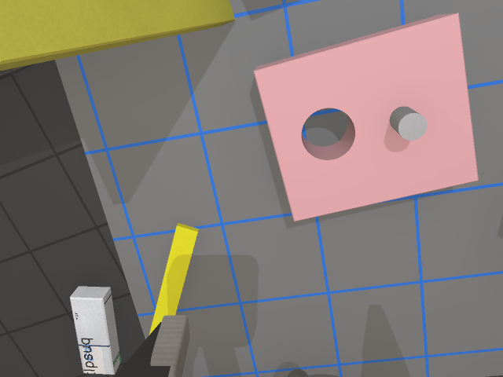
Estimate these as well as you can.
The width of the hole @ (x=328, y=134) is 2.3 cm.
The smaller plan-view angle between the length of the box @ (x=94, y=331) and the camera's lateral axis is 89 deg.
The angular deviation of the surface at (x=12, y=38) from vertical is 13 deg.
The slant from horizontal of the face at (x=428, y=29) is 0 deg.
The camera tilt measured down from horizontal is 69 deg.
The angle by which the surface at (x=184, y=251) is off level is 0 deg.
